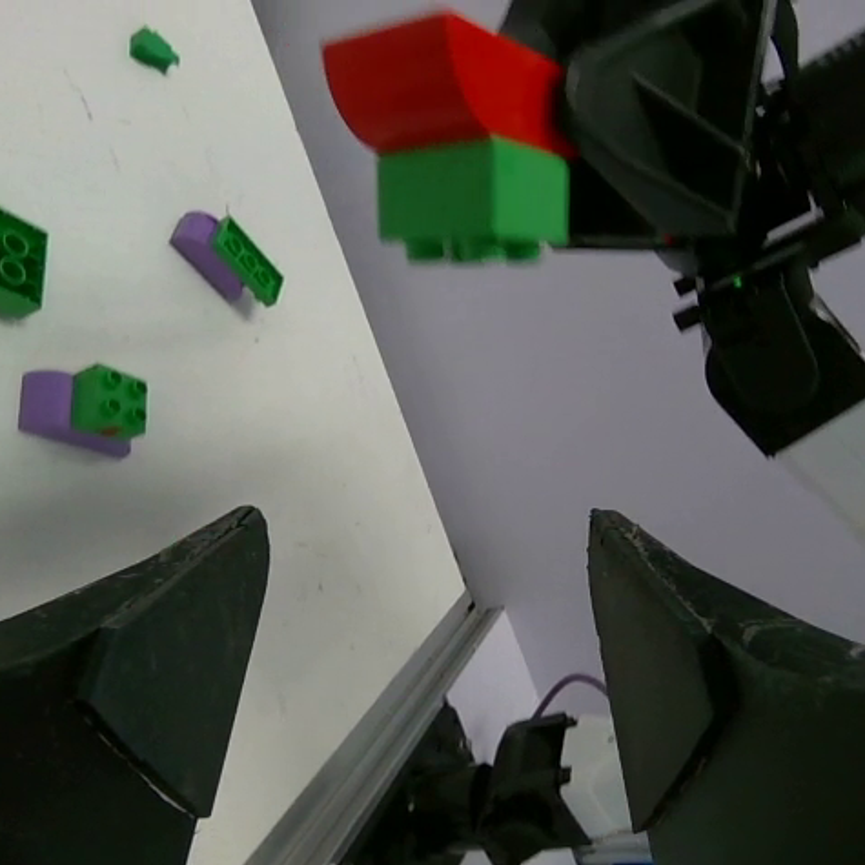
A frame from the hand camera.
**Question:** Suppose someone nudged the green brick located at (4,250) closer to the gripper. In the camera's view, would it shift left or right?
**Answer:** right

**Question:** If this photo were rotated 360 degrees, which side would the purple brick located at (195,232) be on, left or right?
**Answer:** left

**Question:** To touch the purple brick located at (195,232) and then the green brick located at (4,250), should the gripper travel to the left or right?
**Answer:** left

